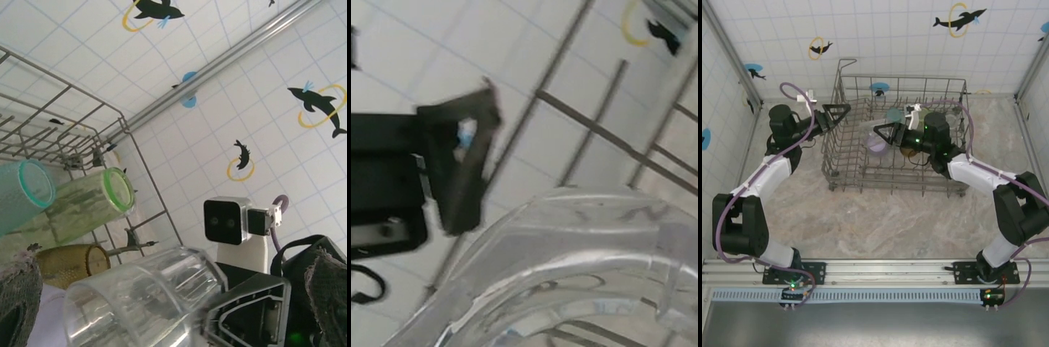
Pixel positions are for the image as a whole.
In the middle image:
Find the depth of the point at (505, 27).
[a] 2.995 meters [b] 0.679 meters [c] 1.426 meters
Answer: [b] 0.679 meters
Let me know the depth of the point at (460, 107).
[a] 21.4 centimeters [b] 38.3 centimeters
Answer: [a] 21.4 centimeters
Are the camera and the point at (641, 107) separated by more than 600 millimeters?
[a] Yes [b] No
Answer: [a] Yes
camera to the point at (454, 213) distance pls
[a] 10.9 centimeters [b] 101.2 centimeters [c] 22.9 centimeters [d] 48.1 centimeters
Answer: [c] 22.9 centimeters
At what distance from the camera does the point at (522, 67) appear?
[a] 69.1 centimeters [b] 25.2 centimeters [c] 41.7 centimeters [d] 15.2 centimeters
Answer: [a] 69.1 centimeters
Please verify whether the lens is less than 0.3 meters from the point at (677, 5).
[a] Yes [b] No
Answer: [b] No
